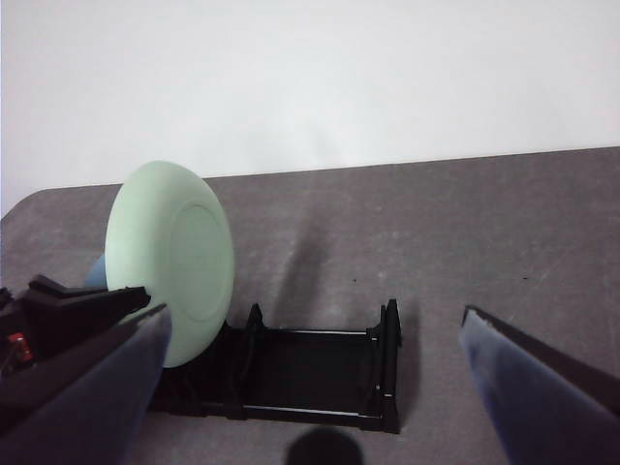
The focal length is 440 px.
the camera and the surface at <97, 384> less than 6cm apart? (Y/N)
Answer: N.
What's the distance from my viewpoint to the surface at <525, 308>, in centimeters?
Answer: Around 54.6cm.
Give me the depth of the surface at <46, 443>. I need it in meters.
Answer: Around 0.078m.
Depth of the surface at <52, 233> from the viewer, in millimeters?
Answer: Around 864mm.
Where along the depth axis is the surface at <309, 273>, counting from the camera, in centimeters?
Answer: Around 66.2cm.
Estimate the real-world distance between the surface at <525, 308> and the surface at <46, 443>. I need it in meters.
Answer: Around 0.562m.
